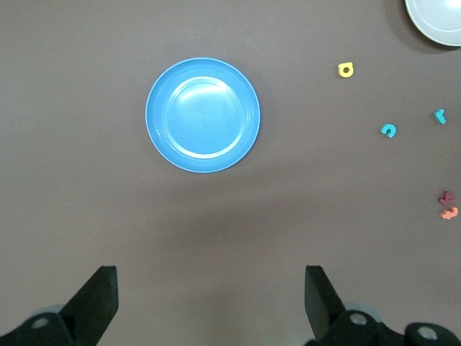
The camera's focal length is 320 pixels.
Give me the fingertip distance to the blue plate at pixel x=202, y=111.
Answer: 17 inches
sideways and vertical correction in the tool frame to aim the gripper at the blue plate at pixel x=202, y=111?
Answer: left by 2 inches, up by 4 inches
